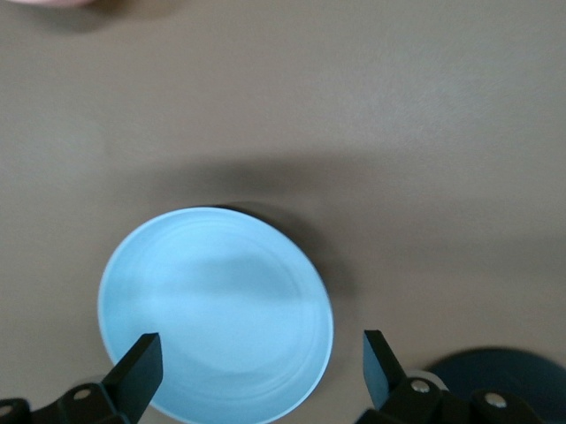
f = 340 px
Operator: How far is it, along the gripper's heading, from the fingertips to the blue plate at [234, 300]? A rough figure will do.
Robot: About 0.13 m.
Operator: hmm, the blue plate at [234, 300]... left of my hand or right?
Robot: Left.
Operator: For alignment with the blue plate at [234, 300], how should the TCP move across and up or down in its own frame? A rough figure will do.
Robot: Left by 0.03 m; down by 0.03 m.
